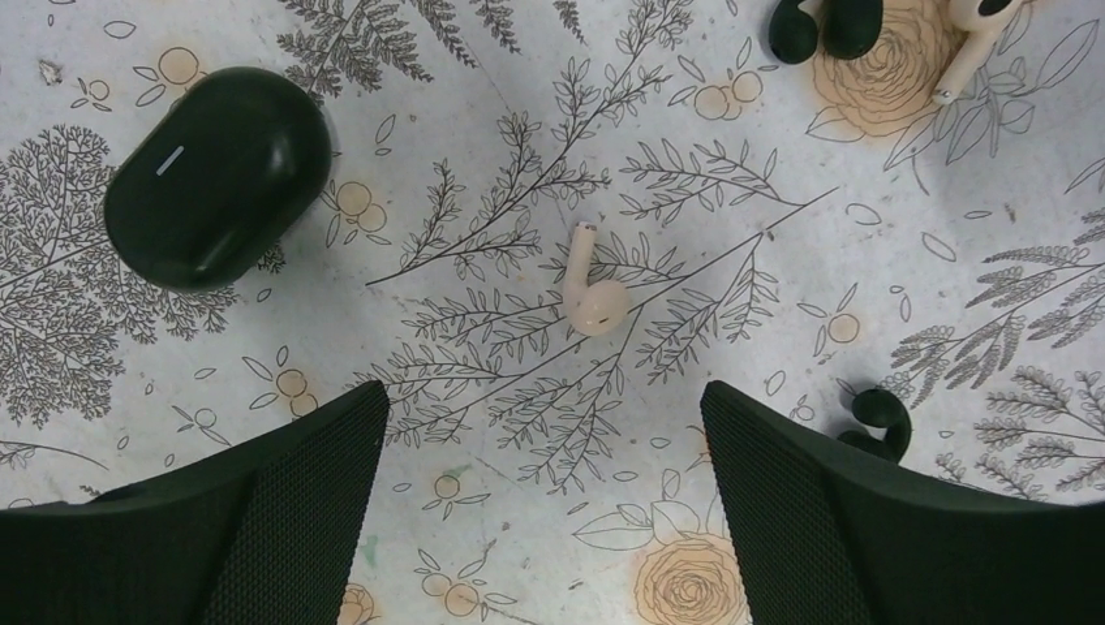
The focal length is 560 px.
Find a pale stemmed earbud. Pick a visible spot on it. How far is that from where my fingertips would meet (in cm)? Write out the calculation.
Where the fingertips would meet: at (546, 389), depth ≈ 14.9 cm
Pale stemmed earbud: at (596, 305), depth ≈ 16.7 cm
Ahead = object depth - fingertip depth = 16.7 - 14.9 = 1.8 cm
Right of the fingertips ≈ 1.4 cm
Down from the fingertips ≈ -2.3 cm
Total distance = √(ahead² + right² + down²) = √(1.8² + 1.4² + (-2.3)²) = 3.2 cm
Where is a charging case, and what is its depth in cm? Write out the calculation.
Pixel: (224, 175)
Opposite edges: (135, 272), (302, 89)
Size in pixels = √((302 - 135)² + (272 - 89)²) = 248 px
Actual size ≈ 6.5 cm
Distance from the camera = focal length × actual size / size in pixels = 560 × 6.5 / 248 = 14.7 cm
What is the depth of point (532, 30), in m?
0.15
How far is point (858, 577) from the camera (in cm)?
7.6
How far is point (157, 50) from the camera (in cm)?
15.5
